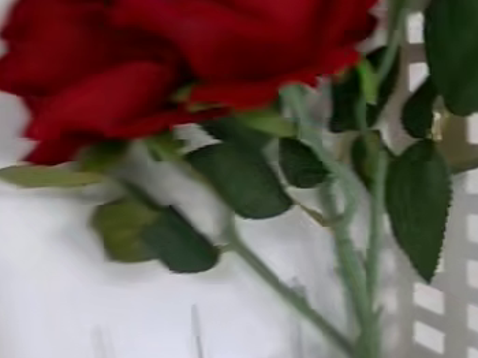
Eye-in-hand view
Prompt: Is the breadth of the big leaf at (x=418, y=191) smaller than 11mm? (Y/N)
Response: N

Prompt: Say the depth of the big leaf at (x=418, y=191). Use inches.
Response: Its depth is about 8.7in.

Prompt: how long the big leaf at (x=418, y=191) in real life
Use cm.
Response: 5.5cm, roughly.

